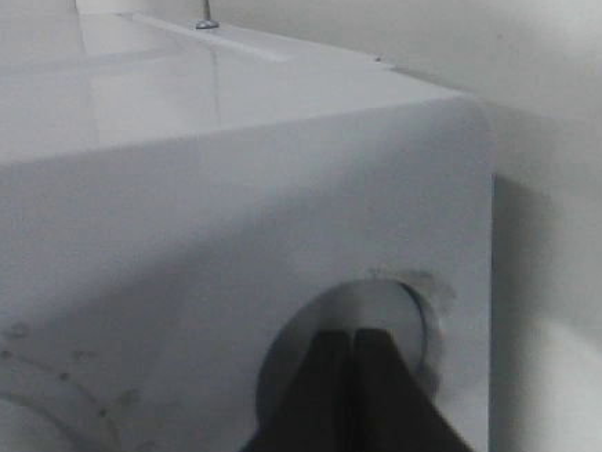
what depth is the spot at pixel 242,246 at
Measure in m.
Approx. 0.101 m
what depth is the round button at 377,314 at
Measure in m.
Approx. 0.113 m
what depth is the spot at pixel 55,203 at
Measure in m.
Approx. 0.091 m
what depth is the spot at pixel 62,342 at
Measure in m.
Approx. 0.095 m
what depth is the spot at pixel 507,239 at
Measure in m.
Approx. 0.141 m
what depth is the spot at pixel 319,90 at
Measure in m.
Approx. 0.123 m
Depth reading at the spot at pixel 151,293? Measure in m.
Approx. 0.098 m
